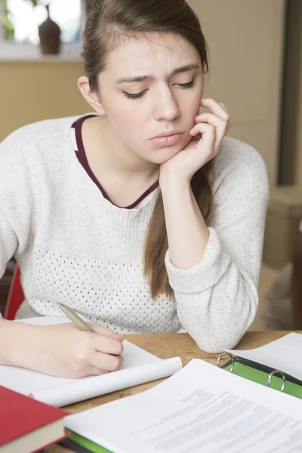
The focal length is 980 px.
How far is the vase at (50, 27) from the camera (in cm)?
409.8
